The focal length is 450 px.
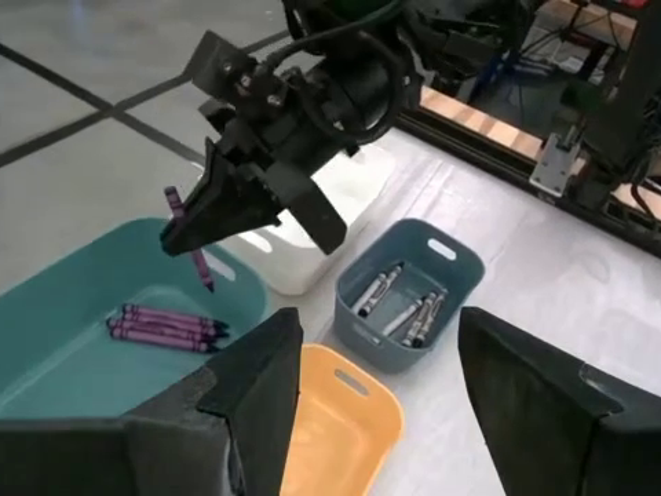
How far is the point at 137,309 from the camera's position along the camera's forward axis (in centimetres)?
39.4

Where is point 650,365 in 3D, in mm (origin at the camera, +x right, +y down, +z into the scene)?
(363, 133, 491)

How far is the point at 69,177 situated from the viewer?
1.61 meters

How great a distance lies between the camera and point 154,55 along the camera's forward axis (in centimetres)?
232.8

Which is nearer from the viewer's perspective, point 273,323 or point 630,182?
point 273,323

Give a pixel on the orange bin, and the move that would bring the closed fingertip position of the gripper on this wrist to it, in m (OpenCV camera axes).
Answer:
(338,422), offset (-0.006, 0.124, 0.258)

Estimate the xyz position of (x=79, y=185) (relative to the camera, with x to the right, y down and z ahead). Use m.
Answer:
(-0.895, -0.223, 1.596)

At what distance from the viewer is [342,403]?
36.8 cm

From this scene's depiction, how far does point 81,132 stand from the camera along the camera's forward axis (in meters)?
1.79

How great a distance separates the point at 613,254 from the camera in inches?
24.53

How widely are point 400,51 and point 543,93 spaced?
283.2cm

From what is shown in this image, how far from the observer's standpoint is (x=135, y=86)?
82.53 inches

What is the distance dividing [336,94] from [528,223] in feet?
1.44

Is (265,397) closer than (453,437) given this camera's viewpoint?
Yes

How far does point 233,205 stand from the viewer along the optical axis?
311 mm

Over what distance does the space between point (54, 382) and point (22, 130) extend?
178.5 centimetres

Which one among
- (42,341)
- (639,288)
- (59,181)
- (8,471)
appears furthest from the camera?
(59,181)

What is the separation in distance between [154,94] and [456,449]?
2.15 metres
